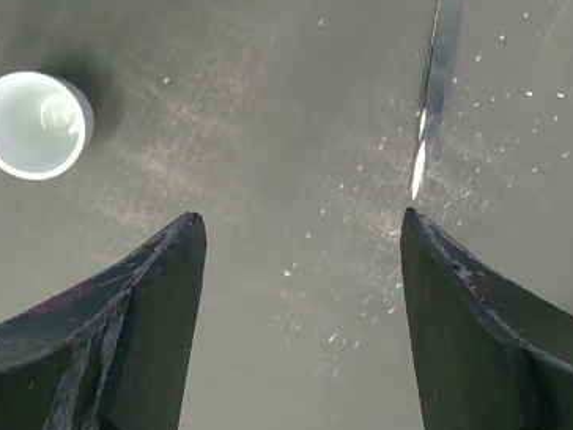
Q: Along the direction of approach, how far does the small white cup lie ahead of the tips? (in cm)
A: 11.3 cm
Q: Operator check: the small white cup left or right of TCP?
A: Left
